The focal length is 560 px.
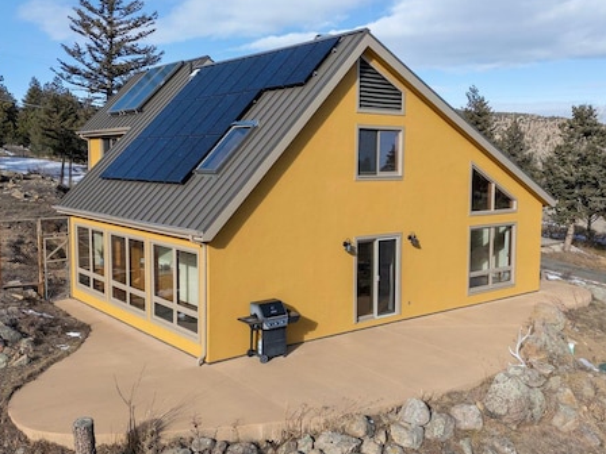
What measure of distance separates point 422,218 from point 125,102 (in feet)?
30.7

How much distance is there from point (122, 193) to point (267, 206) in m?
3.78

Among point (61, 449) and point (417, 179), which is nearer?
point (61, 449)

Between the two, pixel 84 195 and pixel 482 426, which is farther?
pixel 84 195

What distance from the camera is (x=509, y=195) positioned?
14.2 meters

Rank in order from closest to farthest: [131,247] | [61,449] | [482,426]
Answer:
1. [61,449]
2. [482,426]
3. [131,247]

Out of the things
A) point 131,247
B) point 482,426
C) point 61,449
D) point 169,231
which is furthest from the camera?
point 131,247

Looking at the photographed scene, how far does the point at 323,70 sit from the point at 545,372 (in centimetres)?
667

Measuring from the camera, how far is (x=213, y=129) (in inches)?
436

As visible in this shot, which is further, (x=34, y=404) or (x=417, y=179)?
(x=417, y=179)

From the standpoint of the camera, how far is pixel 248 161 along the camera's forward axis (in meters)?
9.68

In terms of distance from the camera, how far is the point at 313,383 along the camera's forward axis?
8.62m

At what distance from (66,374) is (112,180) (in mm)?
5150

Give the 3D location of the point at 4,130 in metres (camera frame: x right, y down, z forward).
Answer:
(-20.08, -6.52, 36.96)

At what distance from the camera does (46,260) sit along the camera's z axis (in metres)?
13.6

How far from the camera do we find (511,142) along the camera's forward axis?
37381 millimetres

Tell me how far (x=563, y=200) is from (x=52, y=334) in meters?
28.9

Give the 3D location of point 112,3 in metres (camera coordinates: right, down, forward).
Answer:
(-12.03, -14.17, 34.68)

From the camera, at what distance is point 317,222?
34.7 ft

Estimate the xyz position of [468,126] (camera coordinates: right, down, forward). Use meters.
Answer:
(3.77, -2.30, 12.68)

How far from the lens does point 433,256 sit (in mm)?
12696

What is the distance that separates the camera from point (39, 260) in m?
13.4

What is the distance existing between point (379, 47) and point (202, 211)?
4.93 meters
